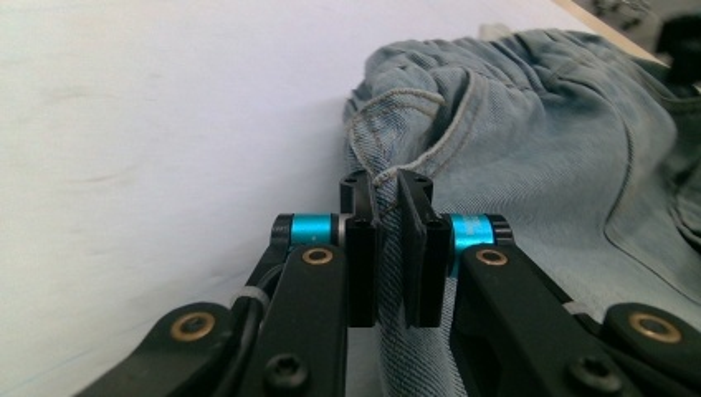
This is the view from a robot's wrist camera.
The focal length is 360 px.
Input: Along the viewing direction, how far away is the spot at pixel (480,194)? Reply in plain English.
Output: Depth: 16.5 cm.
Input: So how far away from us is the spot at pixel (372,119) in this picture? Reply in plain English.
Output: Around 15.0 cm.
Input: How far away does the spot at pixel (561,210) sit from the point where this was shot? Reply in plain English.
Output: That's 18.0 cm.
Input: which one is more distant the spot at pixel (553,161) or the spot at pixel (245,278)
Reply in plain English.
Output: The spot at pixel (553,161) lies farther out.
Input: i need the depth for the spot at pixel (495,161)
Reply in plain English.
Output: 17.9 cm from the camera.
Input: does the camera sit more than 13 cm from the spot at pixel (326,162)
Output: Yes
